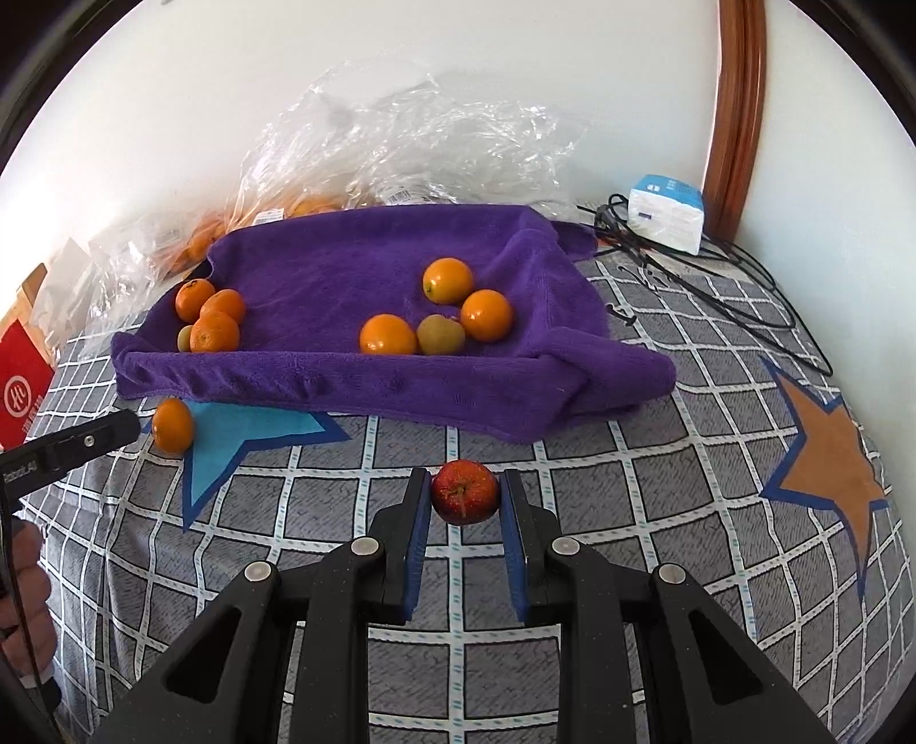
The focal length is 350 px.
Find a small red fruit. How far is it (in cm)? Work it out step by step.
Position in the image: (464, 491)
Edge pixels: (457, 459), (472, 524)
Span in pixels = √((472 - 457)² + (524 - 459)²) = 67 px
Actual span ≈ 2.2 cm
Depth = focal length · actual span / span in pixels = 350 · 2.2 / 67 = 11.5 cm
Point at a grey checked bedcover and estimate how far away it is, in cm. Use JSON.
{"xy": [659, 504], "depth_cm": 14.0}
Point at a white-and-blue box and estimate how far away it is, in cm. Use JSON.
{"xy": [667, 213], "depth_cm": 29.8}
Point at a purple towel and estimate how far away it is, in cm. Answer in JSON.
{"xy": [367, 281], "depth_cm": 26.4}
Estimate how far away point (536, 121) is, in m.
0.27
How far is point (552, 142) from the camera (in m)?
0.32
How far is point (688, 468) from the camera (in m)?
0.15
